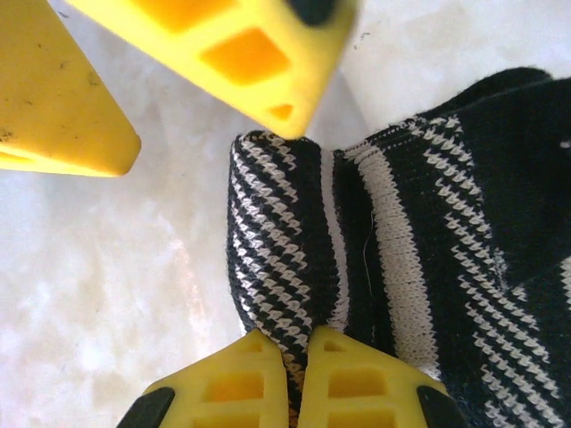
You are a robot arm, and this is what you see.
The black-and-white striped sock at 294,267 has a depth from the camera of 8.0cm.
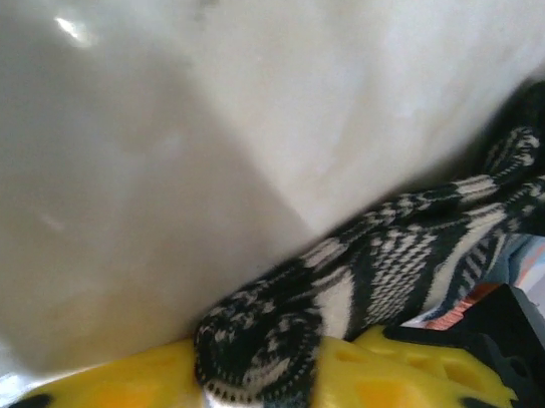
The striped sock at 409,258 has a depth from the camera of 10.6cm.
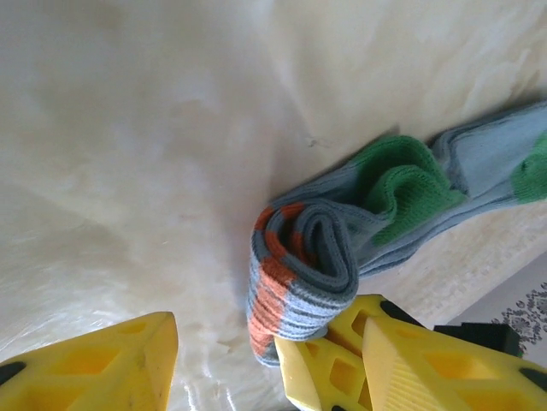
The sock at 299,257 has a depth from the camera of 10.8cm.
